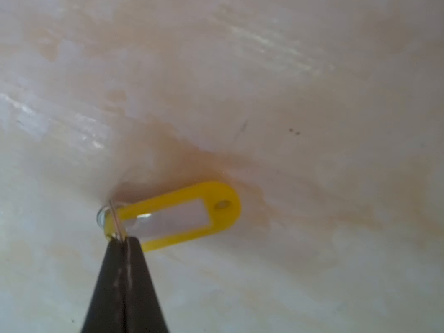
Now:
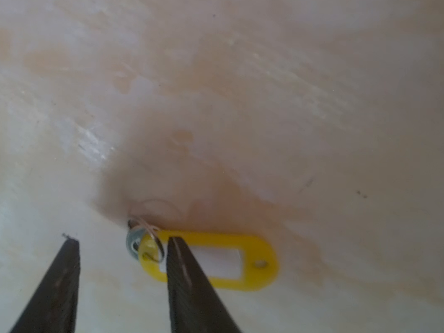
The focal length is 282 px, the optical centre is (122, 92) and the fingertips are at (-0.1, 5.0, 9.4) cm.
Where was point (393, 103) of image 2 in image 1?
[311, 35]
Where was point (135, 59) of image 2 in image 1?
[57, 23]
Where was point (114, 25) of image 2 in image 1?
out of view
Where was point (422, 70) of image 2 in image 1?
out of view
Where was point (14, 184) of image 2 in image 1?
out of view
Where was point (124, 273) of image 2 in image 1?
[83, 243]
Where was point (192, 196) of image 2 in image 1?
[135, 156]
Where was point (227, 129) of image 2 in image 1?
[158, 83]
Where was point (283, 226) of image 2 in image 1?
[226, 173]
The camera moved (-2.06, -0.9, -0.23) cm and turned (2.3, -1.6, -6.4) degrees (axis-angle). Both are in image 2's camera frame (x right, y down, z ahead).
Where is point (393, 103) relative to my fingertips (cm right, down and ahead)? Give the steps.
Match in image 1: (311, 35)
Lens distortion: small
With the camera's turn undone = (311, 35) rotated by (-2.3, 1.6, 6.4) degrees = (326, 68)
Shift in x = 326 - 393 = -67 px
Pixels from centre = 326 - 122 = 204 px
Depth = (focal length * move right - pixels from centre * move ahead) / shift = (282 * (-2.06) - 204 * (-0.23)) / (-67) = (-580.92 - (-46.92)) / (-67) = -534 / (-67) = 8.0 cm
Right of the camera = (x - centre x) * depth / focal length = (393 - 122) * 8.0 / 282 = 7.7 cm
Down from the camera = (y - centre y) * depth / focal length = (103 - 92) * 8.0 / 282 = 0.3 cm
Offset = (right, down, depth) - fingertips = (7.7, 0.3, 8.0) - (-0.1, 5.0, 9.4) = (7.8, -4.7, -1.4) cm
Is that point where the fingertips would close? no
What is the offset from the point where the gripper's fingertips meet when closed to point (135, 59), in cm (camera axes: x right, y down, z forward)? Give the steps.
Match in image 1: (57, 23)
Lens distortion: small
With the camera's turn undone = (57, 23) rotated by (-2.3, 1.6, 6.4) degrees = (73, 29)
Shift in x = 73 - 135 = -62 px
Pixels from centre = 73 - 122 = -49 px
Depth = (focal length * move right - pixels from centre * move ahead) / shift = (282 * (-2.06) - (-49) * (-0.23)) / (-62) = (-580.92 - 11.27) / (-62) = -592.19 / (-62) = 9.6 cm
Right of the camera = (x - centre x) * depth / focal length = (135 - 122) * 9.6 / 282 = 0.4 cm
Down from the camera = (y - centre y) * depth / focal length = (59 - 92) * 9.6 / 282 = -1.1 cm
Offset = (right, down, depth) - fingertips = (0.4, -1.1, 9.6) - (-0.1, 5.0, 9.4) = (0.5, -6.1, 0.2) cm
Is that point where the fingertips would close? no
